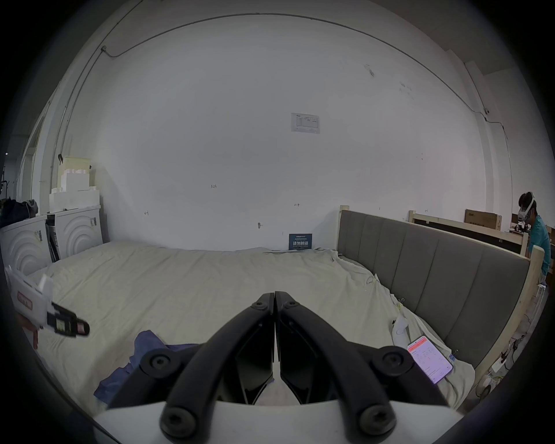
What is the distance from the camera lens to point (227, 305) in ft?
1.69

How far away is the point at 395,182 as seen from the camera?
4.034ft

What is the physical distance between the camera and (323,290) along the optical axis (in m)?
0.62

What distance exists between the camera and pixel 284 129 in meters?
1.10

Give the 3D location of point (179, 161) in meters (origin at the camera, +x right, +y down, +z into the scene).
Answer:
(-0.762, -0.477, 1.073)

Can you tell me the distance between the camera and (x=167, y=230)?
1.14 m

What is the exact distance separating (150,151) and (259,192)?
1.03m

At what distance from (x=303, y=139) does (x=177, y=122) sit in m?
1.03

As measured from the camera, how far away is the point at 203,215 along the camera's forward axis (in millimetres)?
1153

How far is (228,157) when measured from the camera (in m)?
1.10

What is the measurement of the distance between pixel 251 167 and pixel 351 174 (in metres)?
0.78

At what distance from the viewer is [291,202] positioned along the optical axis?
119.2 centimetres

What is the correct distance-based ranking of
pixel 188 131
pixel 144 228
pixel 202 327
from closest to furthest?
pixel 202 327
pixel 188 131
pixel 144 228

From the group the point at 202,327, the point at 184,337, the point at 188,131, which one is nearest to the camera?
the point at 184,337

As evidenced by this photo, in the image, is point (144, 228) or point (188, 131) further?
point (144, 228)

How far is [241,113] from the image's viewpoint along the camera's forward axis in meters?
1.05

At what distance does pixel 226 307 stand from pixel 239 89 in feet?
4.78

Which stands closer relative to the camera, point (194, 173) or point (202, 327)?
point (202, 327)

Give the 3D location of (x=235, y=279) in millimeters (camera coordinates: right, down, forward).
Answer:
(-195, 260, 709)

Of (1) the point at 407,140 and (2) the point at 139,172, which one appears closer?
(2) the point at 139,172

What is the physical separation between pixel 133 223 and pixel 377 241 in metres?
1.82

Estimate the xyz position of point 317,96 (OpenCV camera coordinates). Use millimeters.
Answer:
(326, -1038, 1064)

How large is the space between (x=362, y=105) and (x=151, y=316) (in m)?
1.93
